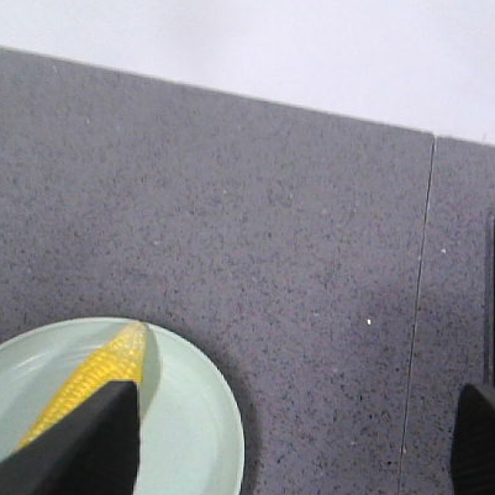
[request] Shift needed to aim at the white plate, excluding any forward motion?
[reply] Left by 6.4 cm; down by 17.6 cm
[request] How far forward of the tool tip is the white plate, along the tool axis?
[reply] 19.2 cm
